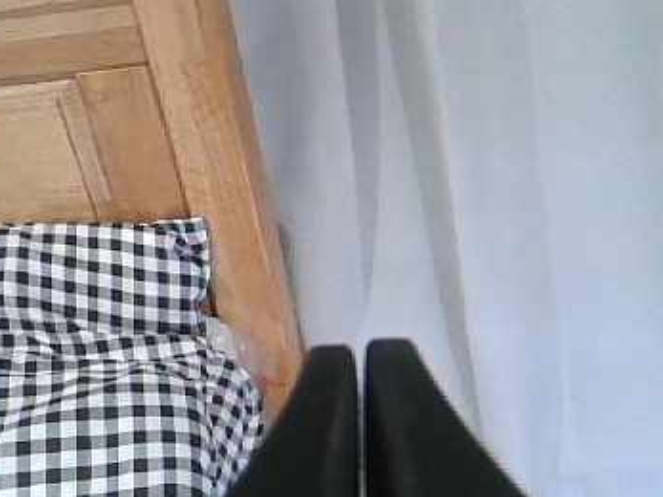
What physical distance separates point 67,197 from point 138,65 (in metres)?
0.151

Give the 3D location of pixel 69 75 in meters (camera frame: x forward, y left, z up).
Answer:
(0.783, 0.216, 0.143)

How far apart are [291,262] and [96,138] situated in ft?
0.794

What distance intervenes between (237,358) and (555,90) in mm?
381

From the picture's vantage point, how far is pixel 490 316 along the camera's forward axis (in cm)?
92.2

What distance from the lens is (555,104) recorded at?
2.840 feet

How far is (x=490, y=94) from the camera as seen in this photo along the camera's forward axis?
2.760 feet

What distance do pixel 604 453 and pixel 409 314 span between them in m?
0.262

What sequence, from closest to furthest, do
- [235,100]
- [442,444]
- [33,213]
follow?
1. [442,444]
2. [235,100]
3. [33,213]

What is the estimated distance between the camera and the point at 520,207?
0.900 m

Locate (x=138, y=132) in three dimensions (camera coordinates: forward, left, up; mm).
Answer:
(807, 164, 98)

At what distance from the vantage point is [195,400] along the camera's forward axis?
0.736 m

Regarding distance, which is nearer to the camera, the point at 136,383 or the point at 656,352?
the point at 136,383

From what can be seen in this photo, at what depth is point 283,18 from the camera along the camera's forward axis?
0.874 meters

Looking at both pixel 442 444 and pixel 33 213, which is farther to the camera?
pixel 33 213

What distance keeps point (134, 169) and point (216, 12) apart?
0.541 ft

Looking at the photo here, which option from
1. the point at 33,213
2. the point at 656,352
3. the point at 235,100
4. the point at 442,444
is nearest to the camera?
the point at 442,444

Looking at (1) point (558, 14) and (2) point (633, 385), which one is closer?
(1) point (558, 14)

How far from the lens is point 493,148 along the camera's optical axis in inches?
33.95

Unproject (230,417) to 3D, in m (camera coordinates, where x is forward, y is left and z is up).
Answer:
(0.801, 0.083, -0.139)

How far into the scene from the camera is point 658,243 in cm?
91.2

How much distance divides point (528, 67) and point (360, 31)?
0.520ft

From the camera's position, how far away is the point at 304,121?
913 mm
